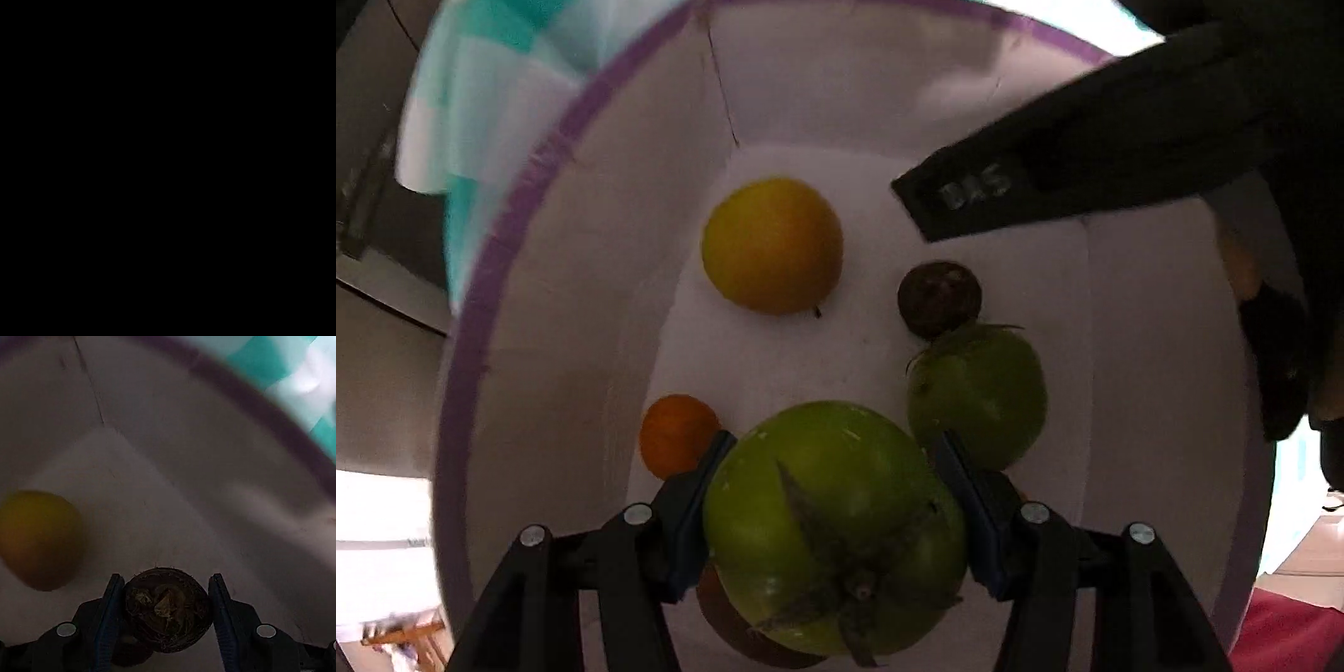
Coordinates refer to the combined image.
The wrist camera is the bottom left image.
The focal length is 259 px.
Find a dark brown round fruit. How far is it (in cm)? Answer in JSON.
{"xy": [168, 609], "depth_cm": 9.6}
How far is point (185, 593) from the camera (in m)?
0.101
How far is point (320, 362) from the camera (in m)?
0.187
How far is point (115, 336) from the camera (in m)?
0.088
